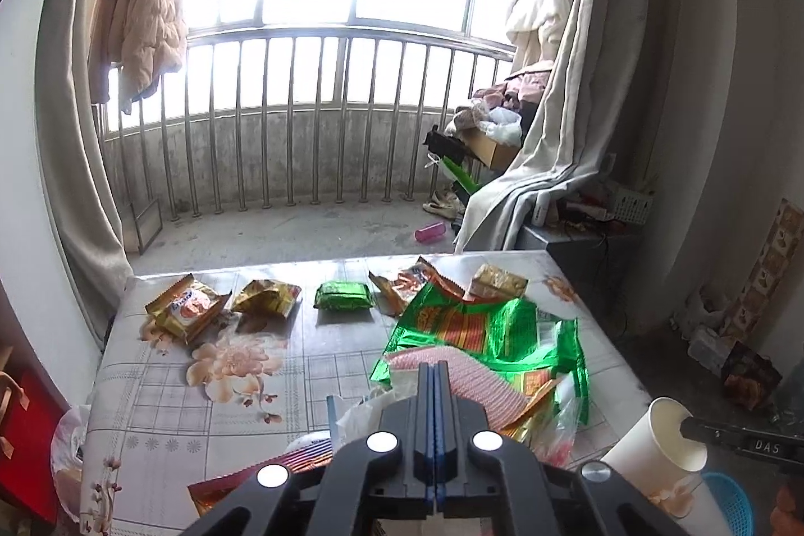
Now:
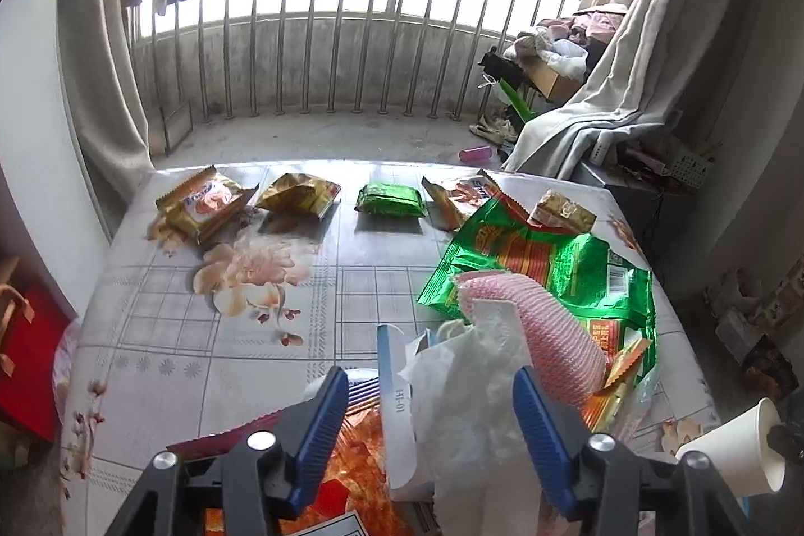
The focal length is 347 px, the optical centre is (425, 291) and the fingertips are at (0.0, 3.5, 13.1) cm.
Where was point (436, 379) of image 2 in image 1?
[360, 425]
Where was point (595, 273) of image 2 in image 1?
[526, 332]
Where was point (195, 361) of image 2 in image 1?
[195, 439]
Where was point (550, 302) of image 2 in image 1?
[468, 364]
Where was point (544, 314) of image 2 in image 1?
[460, 375]
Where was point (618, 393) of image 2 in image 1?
[526, 426]
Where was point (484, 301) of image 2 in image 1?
[397, 371]
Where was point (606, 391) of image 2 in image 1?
[512, 425]
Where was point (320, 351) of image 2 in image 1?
[296, 425]
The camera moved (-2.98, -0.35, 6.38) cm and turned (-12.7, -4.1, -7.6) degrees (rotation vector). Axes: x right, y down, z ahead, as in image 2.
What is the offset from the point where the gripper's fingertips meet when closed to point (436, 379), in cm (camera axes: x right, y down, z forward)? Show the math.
In image 1: (360, 425)
Lens distortion: too large to triangulate
Depth ≈ 12.0 cm
Right of the camera = (x − centre x) × depth / focal length = (436 − 425) × 12.0 / 347 = 0.4 cm
Down from the camera = (y − centre y) × depth / focal length = (379 − 291) × 12.0 / 347 = 3.0 cm
From the fingertips = (right, down, depth) − fingertips = (0.4, 3.0, 12.0) − (0.0, 3.5, 13.1) = (0.4, -0.5, -1.1) cm
Between the fingers? yes
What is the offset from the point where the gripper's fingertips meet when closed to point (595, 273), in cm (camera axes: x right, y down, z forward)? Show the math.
In image 1: (526, 332)
Lens distortion: too large to triangulate
Depth ≈ 32.8 cm
Right of the camera ≈ 17.6 cm
Down from the camera ≈ -1.9 cm
From the fingertips = (right, down, depth) − fingertips = (17.6, -1.9, 32.8) − (0.0, 3.5, 13.1) = (17.6, -5.4, 19.7) cm
Between the fingers? no
